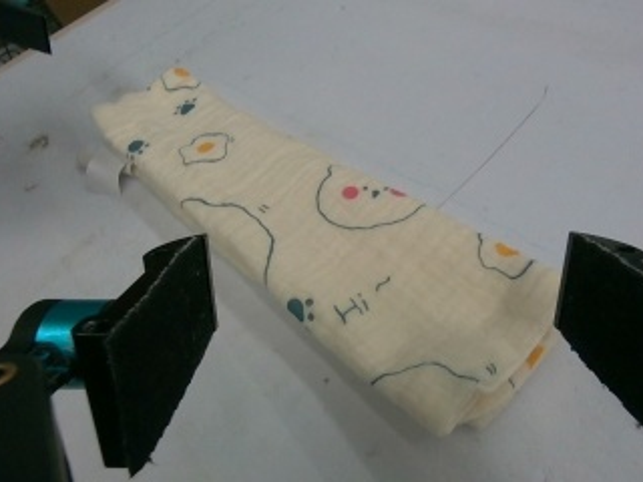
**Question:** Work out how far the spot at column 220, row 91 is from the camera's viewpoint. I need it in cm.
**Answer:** 32.3cm.

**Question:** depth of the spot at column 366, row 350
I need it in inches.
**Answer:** 5.9in.

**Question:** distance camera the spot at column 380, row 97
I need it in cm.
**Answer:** 26.9cm.

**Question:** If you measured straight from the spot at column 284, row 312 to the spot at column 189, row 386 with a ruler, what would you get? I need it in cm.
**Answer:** 5.0cm.

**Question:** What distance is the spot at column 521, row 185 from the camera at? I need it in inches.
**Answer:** 7.9in.

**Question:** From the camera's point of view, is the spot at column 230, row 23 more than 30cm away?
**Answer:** Yep.

